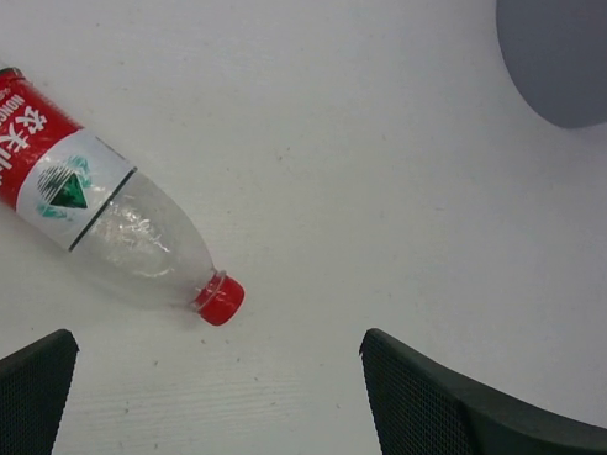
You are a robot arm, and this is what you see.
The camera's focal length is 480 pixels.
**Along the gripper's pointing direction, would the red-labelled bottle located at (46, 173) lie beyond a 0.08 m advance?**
Yes

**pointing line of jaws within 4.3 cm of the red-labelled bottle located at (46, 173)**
No

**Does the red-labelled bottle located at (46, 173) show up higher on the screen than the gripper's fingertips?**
Yes

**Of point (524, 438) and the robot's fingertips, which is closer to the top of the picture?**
The robot's fingertips

